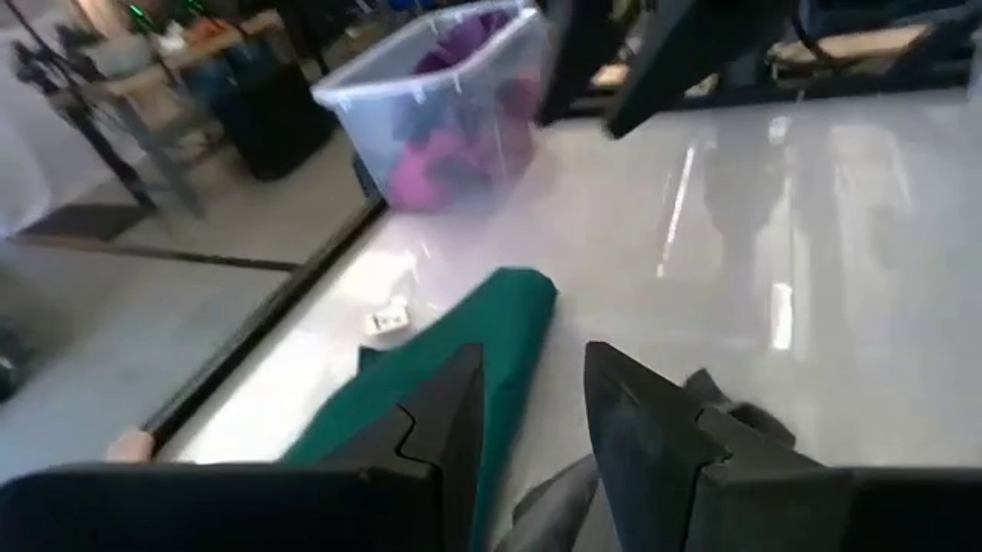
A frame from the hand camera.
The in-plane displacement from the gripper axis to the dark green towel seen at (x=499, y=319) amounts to 0.3 inches to the left and 3.7 inches down.
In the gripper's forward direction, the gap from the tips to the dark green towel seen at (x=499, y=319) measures 9.1 inches.
